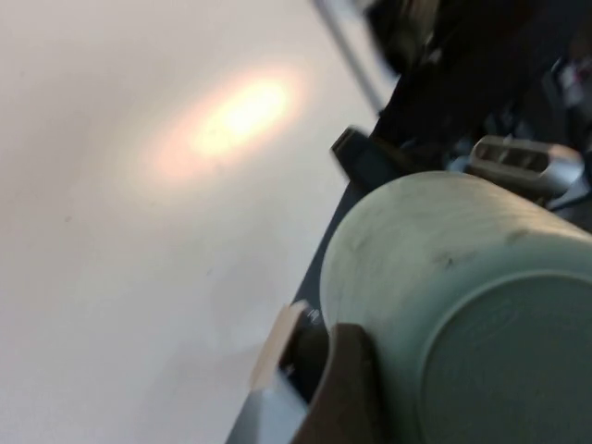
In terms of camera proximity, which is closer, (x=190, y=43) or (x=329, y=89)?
(x=190, y=43)

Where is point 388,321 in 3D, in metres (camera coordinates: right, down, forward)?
(0.018, 0.017, 0.104)

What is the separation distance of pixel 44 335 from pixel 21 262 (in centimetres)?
5.2

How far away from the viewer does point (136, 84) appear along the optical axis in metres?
0.54

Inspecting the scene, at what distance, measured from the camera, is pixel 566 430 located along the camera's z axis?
93 millimetres

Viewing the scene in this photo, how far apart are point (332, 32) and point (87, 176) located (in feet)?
2.26

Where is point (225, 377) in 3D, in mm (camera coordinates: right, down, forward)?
(-58, 128, 483)

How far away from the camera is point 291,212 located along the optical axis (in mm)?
675

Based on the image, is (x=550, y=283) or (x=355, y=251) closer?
(x=550, y=283)

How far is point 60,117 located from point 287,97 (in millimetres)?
387

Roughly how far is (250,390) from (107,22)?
0.37m

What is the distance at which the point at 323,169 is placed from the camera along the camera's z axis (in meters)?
0.78

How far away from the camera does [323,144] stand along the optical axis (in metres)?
0.82

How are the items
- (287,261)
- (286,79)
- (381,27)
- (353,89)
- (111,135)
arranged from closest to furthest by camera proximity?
(111,135), (287,261), (286,79), (353,89), (381,27)

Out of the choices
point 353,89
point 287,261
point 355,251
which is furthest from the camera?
point 353,89

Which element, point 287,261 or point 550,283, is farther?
point 287,261

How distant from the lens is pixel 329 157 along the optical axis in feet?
2.69

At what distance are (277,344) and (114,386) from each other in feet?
0.60

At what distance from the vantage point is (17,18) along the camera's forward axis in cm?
45.5

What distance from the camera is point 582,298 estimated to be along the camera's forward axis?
9.2 cm

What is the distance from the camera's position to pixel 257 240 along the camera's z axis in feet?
1.96

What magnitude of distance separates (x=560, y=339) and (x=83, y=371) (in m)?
0.35

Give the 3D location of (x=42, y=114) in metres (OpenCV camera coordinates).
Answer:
(-0.195, -0.090, 0.439)
